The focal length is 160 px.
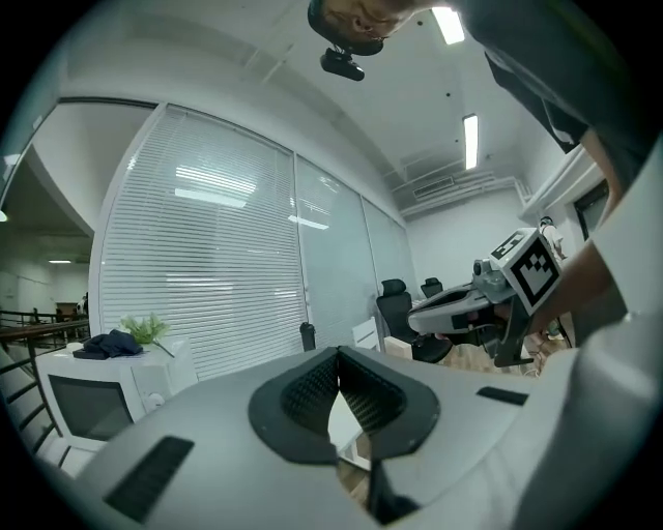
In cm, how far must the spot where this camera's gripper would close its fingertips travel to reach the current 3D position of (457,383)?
7.8

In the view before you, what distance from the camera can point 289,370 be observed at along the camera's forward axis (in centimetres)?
7.1

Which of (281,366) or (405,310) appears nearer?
(281,366)

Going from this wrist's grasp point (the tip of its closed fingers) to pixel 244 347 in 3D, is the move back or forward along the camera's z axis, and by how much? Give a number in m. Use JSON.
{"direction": "forward", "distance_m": 0.569}

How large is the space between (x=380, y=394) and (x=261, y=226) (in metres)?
1.012

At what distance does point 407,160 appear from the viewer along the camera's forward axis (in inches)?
103.47

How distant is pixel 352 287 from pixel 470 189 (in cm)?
381.1

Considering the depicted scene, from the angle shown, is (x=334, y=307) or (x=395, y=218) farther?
(x=395, y=218)

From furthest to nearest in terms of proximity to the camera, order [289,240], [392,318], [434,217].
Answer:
[434,217] > [392,318] > [289,240]

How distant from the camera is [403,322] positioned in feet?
5.359

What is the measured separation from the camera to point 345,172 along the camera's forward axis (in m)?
1.841

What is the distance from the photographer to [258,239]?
86.5 centimetres

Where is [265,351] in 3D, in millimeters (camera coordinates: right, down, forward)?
(-376, 462, 755)

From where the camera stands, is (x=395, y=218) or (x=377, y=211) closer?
(x=377, y=211)

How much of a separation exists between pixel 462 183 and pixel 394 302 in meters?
3.519

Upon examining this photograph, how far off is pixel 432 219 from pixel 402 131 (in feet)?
7.942

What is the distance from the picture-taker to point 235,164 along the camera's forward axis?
0.803m

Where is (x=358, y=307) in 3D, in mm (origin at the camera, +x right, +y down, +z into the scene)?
(245, 404, 1507)

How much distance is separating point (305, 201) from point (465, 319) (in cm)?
129.3

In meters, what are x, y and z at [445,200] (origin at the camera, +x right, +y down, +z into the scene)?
(2.730, -1.647, 3.164)

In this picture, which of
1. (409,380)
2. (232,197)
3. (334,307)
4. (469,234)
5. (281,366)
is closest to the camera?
(409,380)

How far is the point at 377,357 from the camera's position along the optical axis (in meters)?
0.086

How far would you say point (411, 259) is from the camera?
3799 millimetres

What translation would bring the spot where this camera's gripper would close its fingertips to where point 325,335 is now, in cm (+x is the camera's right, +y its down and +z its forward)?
(-7.1, 45.5, 98.7)

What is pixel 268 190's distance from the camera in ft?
3.205

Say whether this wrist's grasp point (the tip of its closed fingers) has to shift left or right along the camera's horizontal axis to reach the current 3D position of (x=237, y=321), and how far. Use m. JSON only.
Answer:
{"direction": "left", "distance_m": 0.493}

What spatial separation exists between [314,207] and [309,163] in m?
0.522
